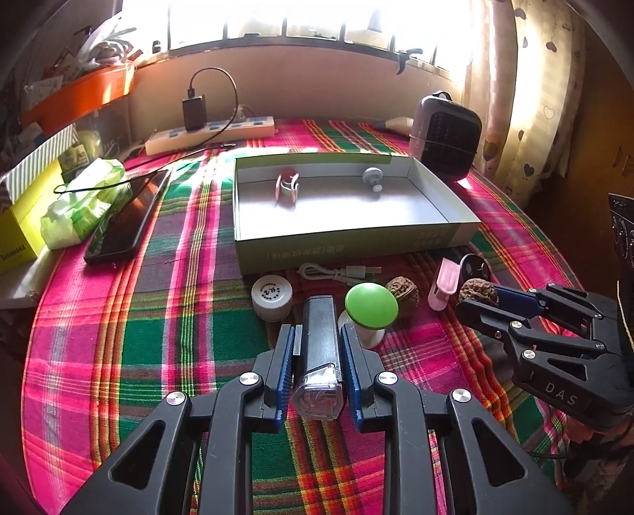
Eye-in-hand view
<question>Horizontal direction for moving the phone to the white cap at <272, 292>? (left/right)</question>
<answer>right</answer>
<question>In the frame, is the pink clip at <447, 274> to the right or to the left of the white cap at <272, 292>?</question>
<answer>right</answer>
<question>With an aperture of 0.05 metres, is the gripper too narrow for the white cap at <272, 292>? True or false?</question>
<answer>False</answer>
